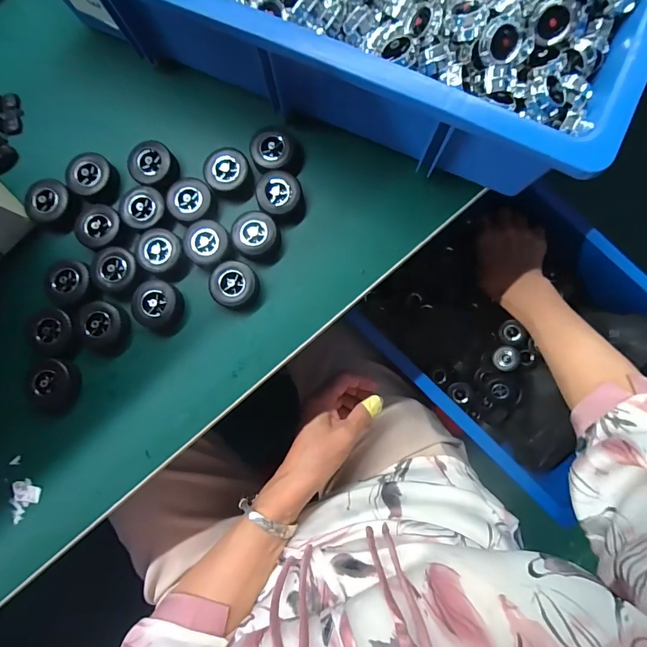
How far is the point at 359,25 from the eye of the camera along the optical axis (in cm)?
25.0

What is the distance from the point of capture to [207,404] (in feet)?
0.979

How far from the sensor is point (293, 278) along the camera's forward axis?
313 millimetres

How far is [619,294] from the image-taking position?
1.641 feet

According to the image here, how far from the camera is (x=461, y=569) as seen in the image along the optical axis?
0.887ft

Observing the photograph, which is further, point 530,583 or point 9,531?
point 9,531

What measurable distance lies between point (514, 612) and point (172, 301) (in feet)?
1.043

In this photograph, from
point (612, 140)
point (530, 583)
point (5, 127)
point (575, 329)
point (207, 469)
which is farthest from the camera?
point (207, 469)

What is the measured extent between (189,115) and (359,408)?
13.61 inches

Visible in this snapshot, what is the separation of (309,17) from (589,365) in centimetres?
40.1

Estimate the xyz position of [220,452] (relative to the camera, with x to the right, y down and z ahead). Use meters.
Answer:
(-0.136, 0.170, 0.501)

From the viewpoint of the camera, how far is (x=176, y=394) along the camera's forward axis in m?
0.304

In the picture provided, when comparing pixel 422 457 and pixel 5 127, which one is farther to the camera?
pixel 422 457

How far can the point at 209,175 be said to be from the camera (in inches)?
12.08

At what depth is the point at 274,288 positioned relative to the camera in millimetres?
311

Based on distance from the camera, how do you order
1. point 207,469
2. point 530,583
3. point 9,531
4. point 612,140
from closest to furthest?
1. point 612,140
2. point 530,583
3. point 9,531
4. point 207,469

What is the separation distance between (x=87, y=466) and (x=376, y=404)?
274 mm

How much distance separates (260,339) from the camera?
1.007ft

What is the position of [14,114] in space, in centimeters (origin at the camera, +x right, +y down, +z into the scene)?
(-27.1, -18.3, 33.2)

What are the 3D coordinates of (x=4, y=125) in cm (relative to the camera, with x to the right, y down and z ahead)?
(-27.8, -17.3, 32.9)

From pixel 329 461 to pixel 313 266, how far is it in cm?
19.6

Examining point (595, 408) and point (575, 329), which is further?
point (575, 329)

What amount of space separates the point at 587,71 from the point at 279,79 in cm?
20.3
